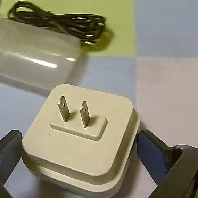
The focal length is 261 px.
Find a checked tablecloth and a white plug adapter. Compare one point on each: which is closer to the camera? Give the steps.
Checked tablecloth: at (185, 26), depth ≈ 22.8 cm
White plug adapter: at (84, 144), depth ≈ 12.3 cm
Comparison: 12.3 < 22.8
Closer to the camera: white plug adapter
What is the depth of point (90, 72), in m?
0.213
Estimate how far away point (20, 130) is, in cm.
19.1
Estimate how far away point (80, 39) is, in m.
0.214
